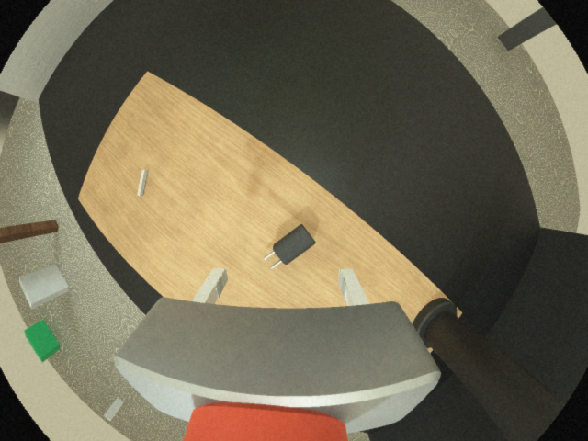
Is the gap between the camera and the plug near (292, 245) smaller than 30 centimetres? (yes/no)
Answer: Yes.
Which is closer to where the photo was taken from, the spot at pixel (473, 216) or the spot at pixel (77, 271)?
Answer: The spot at pixel (473, 216).
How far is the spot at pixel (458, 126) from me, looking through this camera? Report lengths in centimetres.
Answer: About 22.7 centimetres.
